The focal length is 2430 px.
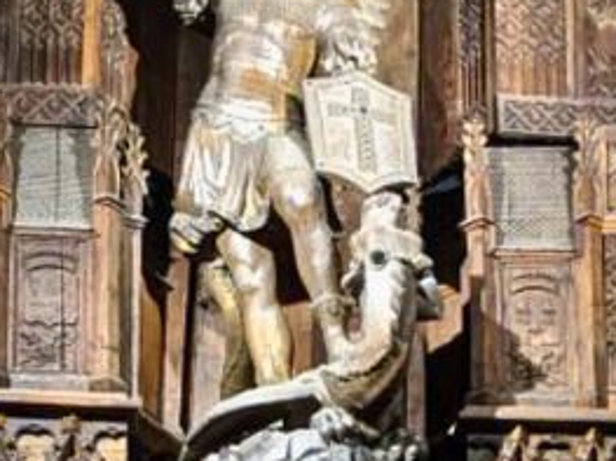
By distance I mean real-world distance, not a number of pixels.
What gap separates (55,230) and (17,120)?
0.42 metres

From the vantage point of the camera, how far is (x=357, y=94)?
301 inches

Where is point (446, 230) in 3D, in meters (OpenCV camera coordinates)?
(0.49, 0.00, 8.64)

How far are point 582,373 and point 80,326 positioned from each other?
1.65m

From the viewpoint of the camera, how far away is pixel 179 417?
27.5 ft

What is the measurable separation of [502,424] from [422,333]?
2.27 feet

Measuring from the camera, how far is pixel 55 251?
8.04m

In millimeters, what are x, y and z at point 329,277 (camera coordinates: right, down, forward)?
(66, 147, 7648)

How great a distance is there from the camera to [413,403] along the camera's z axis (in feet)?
27.0

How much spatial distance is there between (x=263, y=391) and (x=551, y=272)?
1.31 meters

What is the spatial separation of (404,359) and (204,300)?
121 cm

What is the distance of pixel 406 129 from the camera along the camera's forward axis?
25.1 ft

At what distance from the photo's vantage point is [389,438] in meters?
7.44

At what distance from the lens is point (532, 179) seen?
8.27 metres

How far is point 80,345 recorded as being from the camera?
7915 mm

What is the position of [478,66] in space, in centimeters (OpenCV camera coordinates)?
(60, -58, 853)

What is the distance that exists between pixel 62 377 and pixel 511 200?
163cm

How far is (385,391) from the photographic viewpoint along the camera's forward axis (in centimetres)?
734
